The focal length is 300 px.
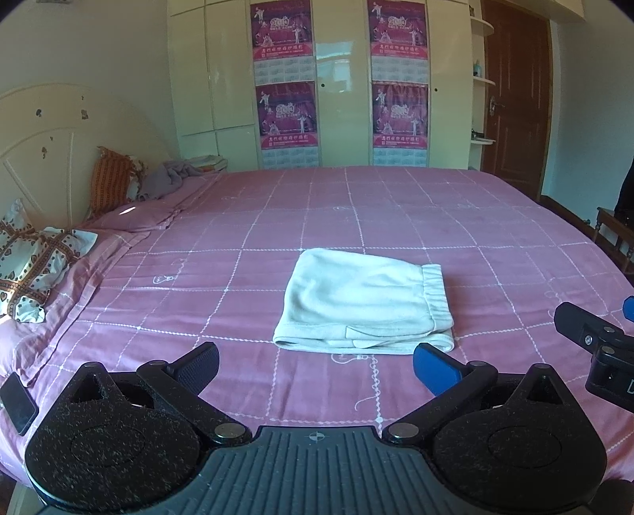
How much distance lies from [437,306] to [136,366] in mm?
541

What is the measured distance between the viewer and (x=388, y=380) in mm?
410

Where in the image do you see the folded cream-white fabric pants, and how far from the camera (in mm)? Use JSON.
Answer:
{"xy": [367, 301], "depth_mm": 519}

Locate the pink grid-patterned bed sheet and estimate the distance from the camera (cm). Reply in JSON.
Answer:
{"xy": [456, 222], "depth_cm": 81.6}

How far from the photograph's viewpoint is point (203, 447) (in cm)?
5.9

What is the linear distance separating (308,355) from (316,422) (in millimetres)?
127

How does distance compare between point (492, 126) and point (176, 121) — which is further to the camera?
point (492, 126)

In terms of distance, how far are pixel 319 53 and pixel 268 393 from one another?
1.962m

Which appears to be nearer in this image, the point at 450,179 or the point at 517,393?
the point at 517,393

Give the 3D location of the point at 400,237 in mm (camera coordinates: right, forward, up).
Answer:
(222, 763, 98)

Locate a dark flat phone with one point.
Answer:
(18, 402)

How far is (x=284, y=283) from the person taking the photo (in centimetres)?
64.0

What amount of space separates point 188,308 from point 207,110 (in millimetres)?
1752

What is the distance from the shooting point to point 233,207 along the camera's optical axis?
1055 millimetres

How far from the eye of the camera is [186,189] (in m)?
1.254

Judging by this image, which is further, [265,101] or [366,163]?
[366,163]

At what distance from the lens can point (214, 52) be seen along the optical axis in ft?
4.908

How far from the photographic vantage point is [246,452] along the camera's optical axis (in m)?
0.054

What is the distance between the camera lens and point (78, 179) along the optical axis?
896 millimetres

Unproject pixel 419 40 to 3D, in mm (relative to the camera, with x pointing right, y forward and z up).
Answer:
(684, 1431, 1560)
